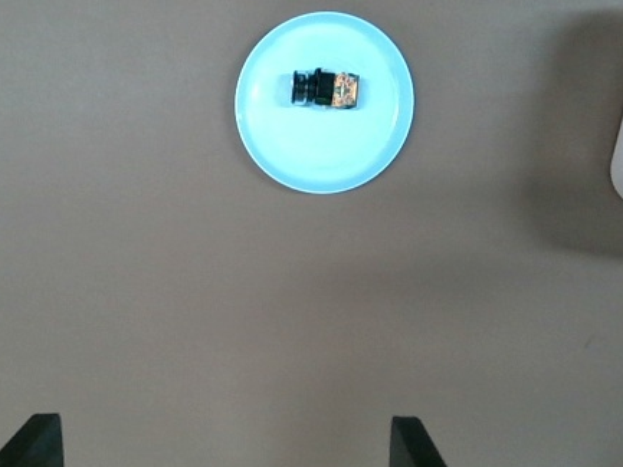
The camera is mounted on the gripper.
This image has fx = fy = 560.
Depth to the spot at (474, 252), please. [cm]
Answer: 64.6 cm
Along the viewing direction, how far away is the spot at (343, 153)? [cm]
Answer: 60.9 cm
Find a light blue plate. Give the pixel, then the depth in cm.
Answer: (323, 157), 60.9 cm
